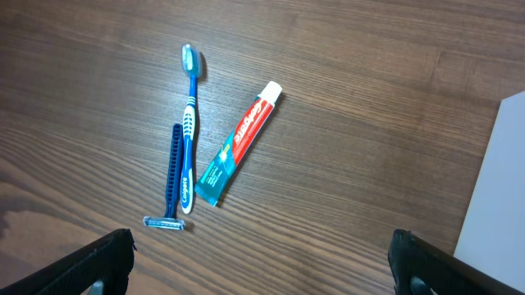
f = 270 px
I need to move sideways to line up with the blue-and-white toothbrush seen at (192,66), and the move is 7.8 centimeters left.
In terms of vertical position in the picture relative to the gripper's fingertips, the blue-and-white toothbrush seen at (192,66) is further up.
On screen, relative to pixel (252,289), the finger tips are higher.
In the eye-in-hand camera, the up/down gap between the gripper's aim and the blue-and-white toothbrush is 2.3 centimeters up.
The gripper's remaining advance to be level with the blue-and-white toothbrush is 23.6 centimeters.
